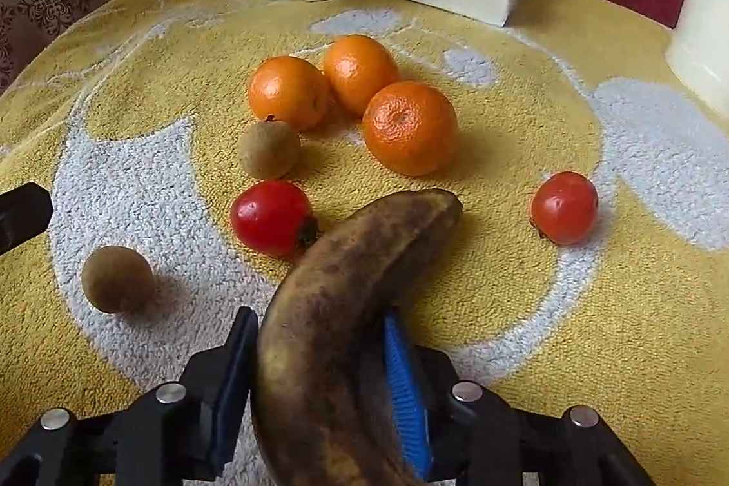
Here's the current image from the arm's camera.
1. For grasp planning: is the width of the orange at pixel column 410, row 127 less than 0.08 m?
A: No
B: Yes
B
2. Considering only the vertical axis of the image, is the banana down or up from the orange at pixel column 410, row 127?
A: down
B: up
A
3. Versus the banana, is the orange at pixel column 410, row 127 closer or farther in camera depth?
A: farther
B: closer
A
